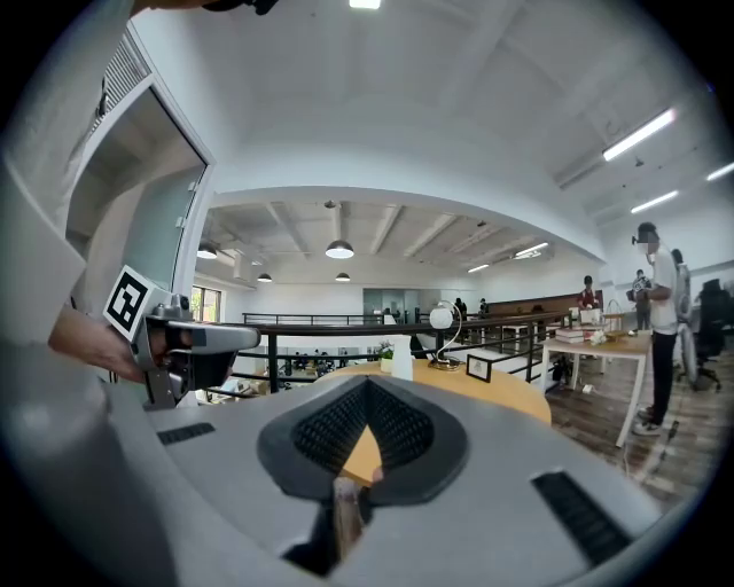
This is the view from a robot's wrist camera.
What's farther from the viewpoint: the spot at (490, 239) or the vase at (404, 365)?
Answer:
The spot at (490, 239)
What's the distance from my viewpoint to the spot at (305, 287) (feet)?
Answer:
19.3 feet
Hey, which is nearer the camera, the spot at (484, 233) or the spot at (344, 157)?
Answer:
The spot at (344, 157)
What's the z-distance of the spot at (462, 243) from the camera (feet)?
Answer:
15.8 feet
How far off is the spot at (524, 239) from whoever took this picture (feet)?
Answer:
12.2 feet
